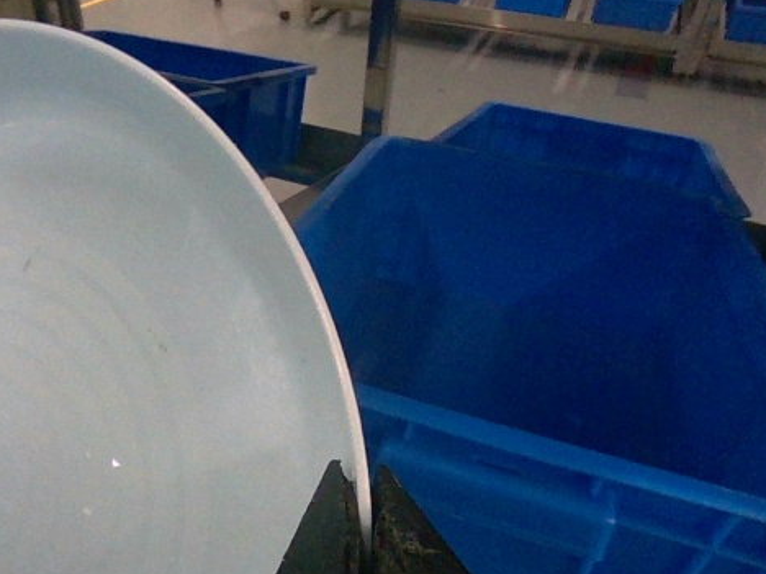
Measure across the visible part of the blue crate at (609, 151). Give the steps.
Actual span ≈ 34.1 cm
Edge pixels: (468, 116), (730, 182)
Span in pixels = √((730 - 468)² + (182 - 116)²) = 270 px
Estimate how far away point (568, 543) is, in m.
0.294
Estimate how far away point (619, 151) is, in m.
0.986
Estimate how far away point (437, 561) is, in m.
0.076
